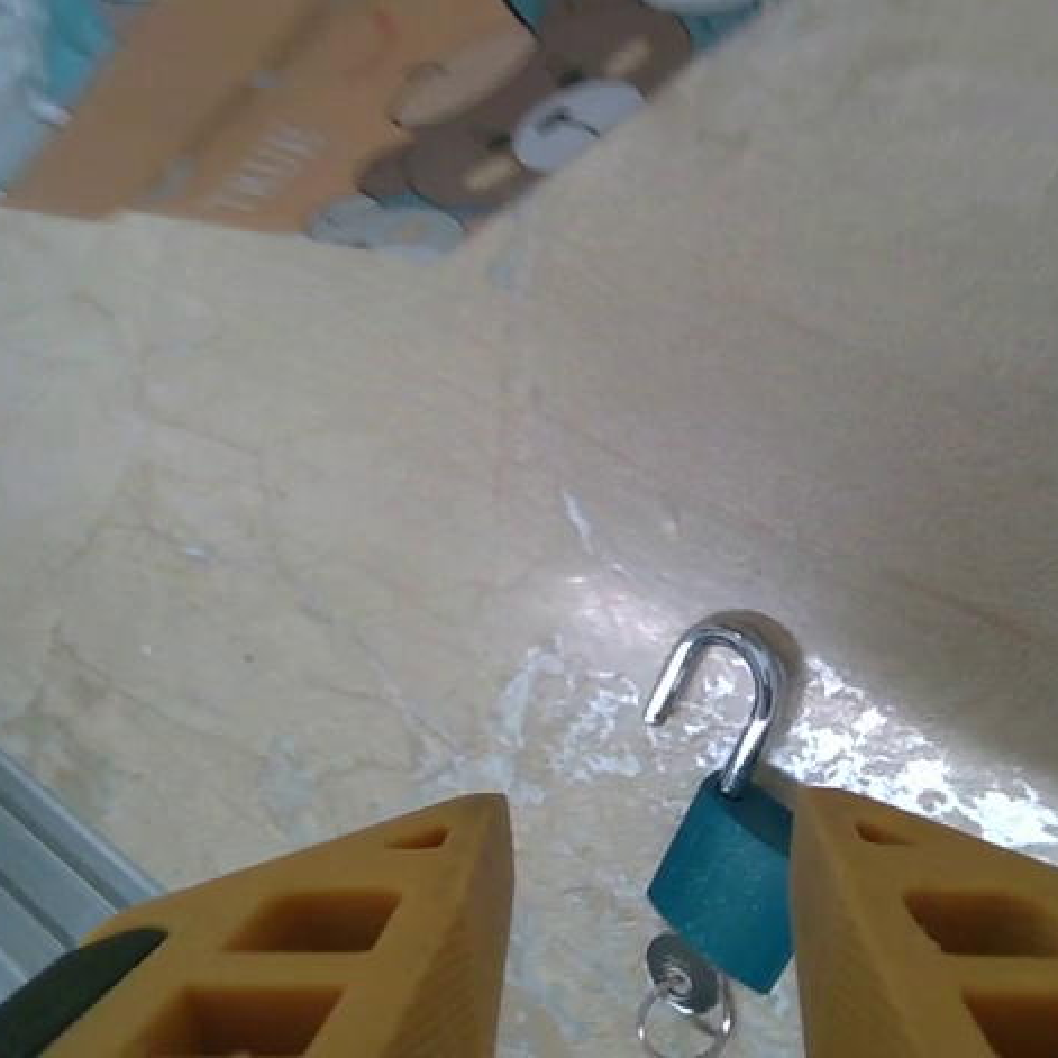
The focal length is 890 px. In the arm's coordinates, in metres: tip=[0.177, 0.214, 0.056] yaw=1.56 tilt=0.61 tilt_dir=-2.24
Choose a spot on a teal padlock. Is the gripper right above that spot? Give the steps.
Teal padlock: pixel (726, 879)
Going straight down, the gripper lands at: (807, 707)
Error right in the image ≈ -0.009 m
Error up in the image ≈ -0.026 m
Image right, in the arm's axes = (cos(yaw), sin(yaw)) = (cos(1.56), sin(1.56)) = (0.011, 1.000)
Image up, in the arm's axes = (-sin(yaw), cos(yaw)) = (-1.000, 0.011)
Move = error right × image right + error up × image up = -0.009 × (0.011, 1.000) + (-0.026) × (-1.000, 0.011) = (0.026, -0.009) m
Goal = tip + move = (0.177, 0.214) + (0.026, -0.009) = (0.203, 0.205) m
Length of the move = √(0.026² + (-0.009)²) = 0.028 m
Lined up (within 0.02 m)? 0.028 ≥ 0.02, so no
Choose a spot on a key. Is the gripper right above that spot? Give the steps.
Key: pixel (675, 980)
Going straight down, the gripper lands at: (807, 707)
Error right in the image ≈ -0.022 m
Error up in the image ≈ -0.052 m
Image right, in the arm's axes = (cos(yaw), sin(yaw)) = (cos(1.56), sin(1.56)) = (0.011, 1.000)
Image up, in the arm's axes = (-sin(yaw), cos(yaw)) = (-1.000, 0.011)
Move = error right × image right + error up × image up = -0.022 × (0.011, 1.000) + (-0.052) × (-1.000, 0.011) = (0.052, -0.023) m
Goal = tip + move = (0.177, 0.214) + (0.052, -0.023) = (0.229, 0.191) m
Length of the move = √(0.052² + (-0.023)²) = 0.057 m
Lined up (within 0.02 m)? 0.057 ≥ 0.02, so no
